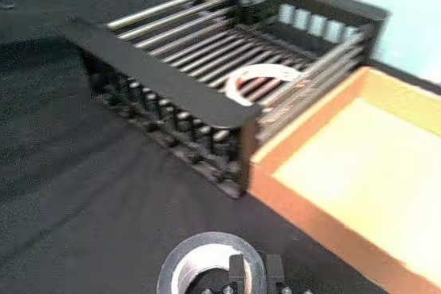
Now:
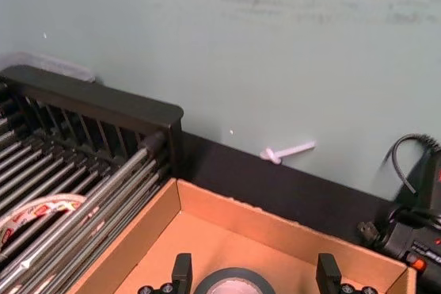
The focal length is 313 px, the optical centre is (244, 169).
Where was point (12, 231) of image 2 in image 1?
[242, 80]
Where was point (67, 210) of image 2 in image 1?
[274, 78]
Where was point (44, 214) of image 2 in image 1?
[260, 77]
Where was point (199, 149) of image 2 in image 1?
hidden
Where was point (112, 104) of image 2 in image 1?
[328, 1]
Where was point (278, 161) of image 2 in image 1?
[439, 81]
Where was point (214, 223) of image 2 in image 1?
[386, 110]
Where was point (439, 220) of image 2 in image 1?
out of view
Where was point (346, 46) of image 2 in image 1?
out of view
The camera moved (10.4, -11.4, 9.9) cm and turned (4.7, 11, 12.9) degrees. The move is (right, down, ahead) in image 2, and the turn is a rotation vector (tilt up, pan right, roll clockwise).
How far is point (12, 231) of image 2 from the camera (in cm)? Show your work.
In image 1: (242, 80)
Lens distortion: small
Corrected for the turn = (242, 80) rotated by (-4.7, -11, -12.9) degrees = (165, 115)
Shift in x = 165 − 12 = 153 px
Pixels from centre = 165 − 244 = -79 px
Depth = (focal length × move right − pixels from centre × move ahead) ÷ shift = (313 × 10.4 − (-79) × 9.9) ÷ 153 = (3255.2 − (-782.1)) ÷ 153 = 4037.3 ÷ 153 = 26.4 cm
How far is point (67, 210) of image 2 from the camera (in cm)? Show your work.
In image 1: (274, 78)
Lens distortion: small
Corrected for the turn = (274, 78) rotated by (-4.7, -11, -12.9) degrees = (196, 107)
Shift in x = 196 − 67 = 129 px
Pixels from centre = 196 − 244 = -48 px
Depth = (focal length × move right − pixels from centre × move ahead) ÷ shift = (313 × 10.4 − (-48) × 9.9) ÷ 129 = (3255.2 − (-475.2)) ÷ 129 = 3730.4 ÷ 129 = 28.9 cm
